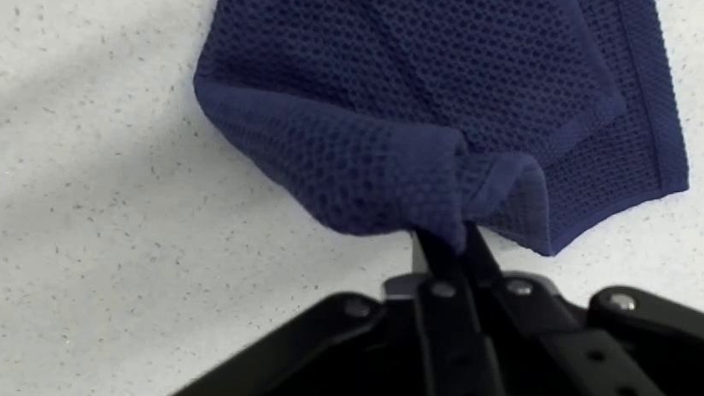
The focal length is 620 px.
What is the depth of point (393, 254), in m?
0.364
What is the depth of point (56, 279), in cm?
34.5
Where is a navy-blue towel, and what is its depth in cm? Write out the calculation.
Location: (435, 81)
Edge pixels: (195, 76), (669, 76)
Span in the image = 669 − 195 = 474 px
Actual span ≈ 23.9 cm
Depth = focal length × actual span ÷ span in the image = 620 × 23.9 ÷ 474 = 31.3 cm
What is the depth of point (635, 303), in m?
0.120
